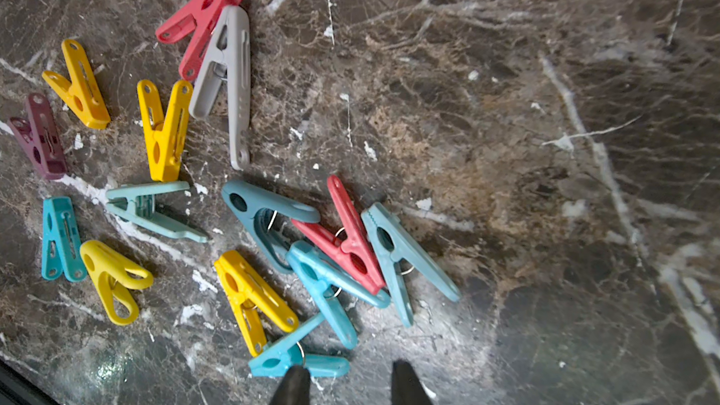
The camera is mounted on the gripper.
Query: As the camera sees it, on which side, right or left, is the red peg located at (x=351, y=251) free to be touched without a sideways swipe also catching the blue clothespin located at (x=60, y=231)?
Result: right
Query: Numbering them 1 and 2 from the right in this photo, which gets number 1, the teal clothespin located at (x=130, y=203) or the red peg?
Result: the red peg
